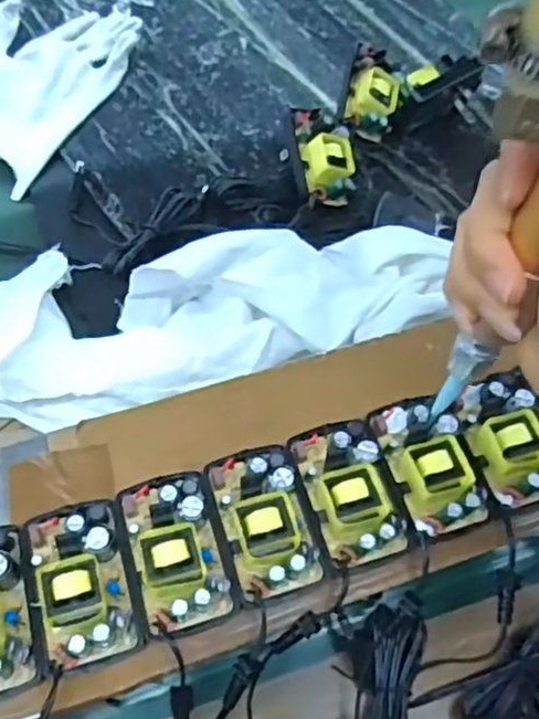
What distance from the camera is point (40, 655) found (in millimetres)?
275

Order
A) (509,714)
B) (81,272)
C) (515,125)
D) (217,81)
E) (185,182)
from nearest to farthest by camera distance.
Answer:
1. (515,125)
2. (509,714)
3. (81,272)
4. (185,182)
5. (217,81)

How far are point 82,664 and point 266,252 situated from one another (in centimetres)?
21.5

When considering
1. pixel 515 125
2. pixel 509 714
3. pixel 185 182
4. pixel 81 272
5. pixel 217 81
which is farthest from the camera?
pixel 217 81

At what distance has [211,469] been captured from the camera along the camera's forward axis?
0.32 metres

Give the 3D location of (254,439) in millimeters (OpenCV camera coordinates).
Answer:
(-8, 41, 338)

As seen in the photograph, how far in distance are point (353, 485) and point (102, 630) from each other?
0.12m

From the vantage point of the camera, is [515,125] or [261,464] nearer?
[515,125]

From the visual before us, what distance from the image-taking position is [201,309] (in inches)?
16.05

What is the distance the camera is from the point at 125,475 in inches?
12.64

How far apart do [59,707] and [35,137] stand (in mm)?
375

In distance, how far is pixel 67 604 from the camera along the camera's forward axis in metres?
0.27

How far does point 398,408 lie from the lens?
1.108 feet

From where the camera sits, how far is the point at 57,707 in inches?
10.67

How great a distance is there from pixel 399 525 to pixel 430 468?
0.03 meters

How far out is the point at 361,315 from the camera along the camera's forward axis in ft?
1.29

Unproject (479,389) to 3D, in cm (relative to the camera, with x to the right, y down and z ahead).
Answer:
(10.7, 1.5, 34.2)

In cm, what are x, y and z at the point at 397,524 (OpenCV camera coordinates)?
(5.8, 7.5, 30.2)

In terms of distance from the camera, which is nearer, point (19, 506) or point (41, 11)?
point (19, 506)

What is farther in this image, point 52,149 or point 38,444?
point 52,149

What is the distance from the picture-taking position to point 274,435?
1.123ft

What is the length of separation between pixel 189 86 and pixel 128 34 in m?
0.06

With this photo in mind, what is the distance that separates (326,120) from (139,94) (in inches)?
5.99
